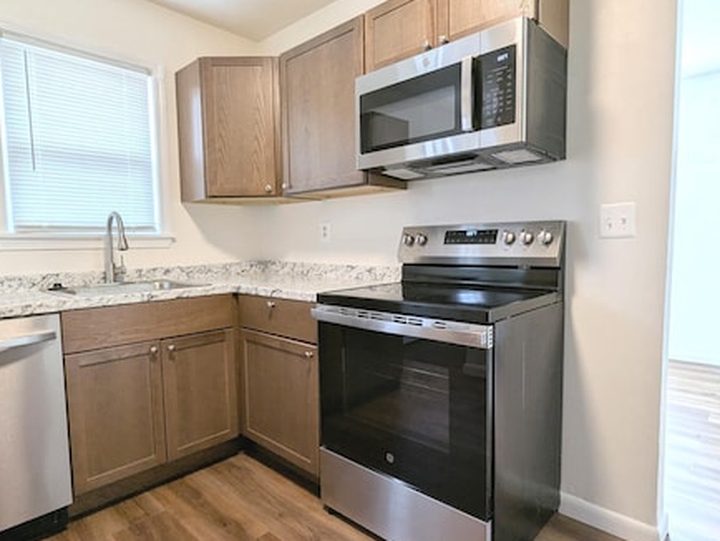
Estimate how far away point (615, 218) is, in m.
1.617
